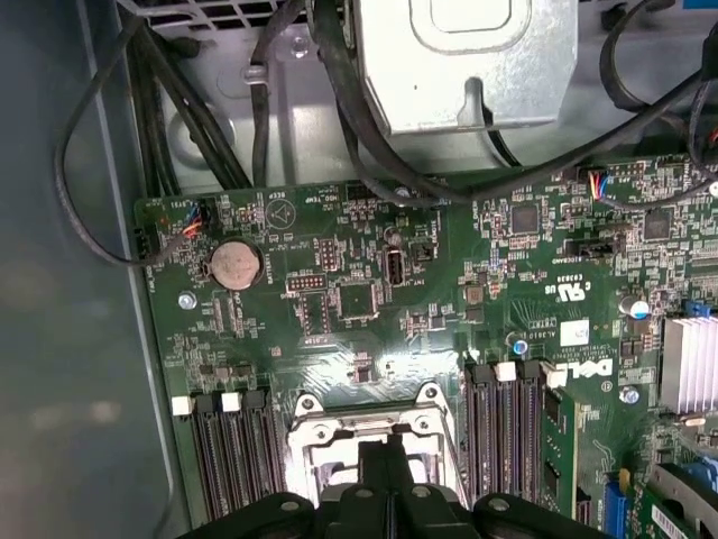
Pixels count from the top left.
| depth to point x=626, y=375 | 204 mm |
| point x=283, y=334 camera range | 195 mm |
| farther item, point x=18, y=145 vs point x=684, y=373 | Point x=684, y=373 |
